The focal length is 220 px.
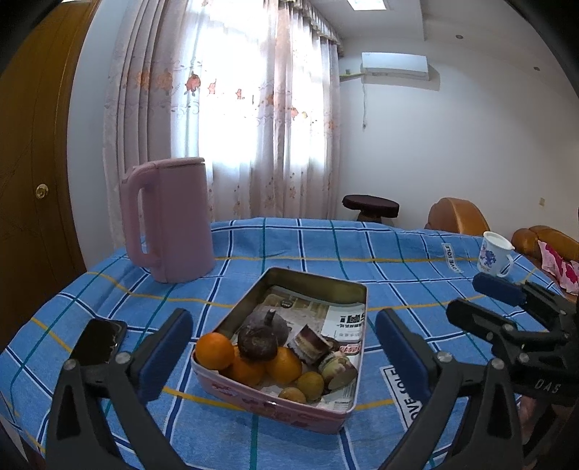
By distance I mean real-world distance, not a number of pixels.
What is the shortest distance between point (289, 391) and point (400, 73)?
9.620 feet

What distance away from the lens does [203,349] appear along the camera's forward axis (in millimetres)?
160

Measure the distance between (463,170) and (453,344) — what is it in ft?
8.467

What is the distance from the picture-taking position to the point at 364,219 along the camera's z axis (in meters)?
2.119

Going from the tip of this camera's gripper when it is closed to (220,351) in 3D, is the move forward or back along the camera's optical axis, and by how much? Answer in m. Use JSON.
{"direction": "forward", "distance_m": 0.030}

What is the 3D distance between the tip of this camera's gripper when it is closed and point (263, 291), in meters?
0.201

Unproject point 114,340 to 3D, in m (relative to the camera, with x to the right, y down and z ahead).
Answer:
(-0.218, 0.120, 0.205)

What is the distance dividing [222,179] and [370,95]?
2.170m

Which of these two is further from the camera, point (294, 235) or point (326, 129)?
point (326, 129)

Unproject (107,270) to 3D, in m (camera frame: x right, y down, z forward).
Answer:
(-0.328, 0.043, 0.315)

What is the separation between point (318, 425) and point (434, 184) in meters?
2.691

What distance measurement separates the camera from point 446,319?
270 mm

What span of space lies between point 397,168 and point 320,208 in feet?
3.538

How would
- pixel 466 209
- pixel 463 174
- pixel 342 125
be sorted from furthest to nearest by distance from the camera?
pixel 342 125, pixel 463 174, pixel 466 209

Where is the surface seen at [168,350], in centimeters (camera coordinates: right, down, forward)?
(-4.8, 4.3, 7.6)

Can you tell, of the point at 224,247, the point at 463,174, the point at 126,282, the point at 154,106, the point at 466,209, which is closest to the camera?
the point at 126,282

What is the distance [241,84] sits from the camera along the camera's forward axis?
41.25 inches

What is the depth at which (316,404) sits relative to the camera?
0.173 m

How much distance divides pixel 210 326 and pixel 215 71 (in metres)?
1.258

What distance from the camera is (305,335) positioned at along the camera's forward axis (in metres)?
0.196

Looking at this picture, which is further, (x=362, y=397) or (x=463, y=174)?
(x=463, y=174)

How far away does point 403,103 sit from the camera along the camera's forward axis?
1.884 m

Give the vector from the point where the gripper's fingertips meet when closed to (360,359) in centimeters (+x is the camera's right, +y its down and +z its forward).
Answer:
(7.2, 7.0, 4.7)

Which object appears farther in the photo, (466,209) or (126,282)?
(466,209)

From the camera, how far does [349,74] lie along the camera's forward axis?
2.010 m

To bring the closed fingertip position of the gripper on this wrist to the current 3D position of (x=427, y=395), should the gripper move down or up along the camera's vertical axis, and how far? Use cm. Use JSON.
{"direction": "down", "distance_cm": 1.7}

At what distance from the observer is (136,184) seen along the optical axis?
10.12 inches
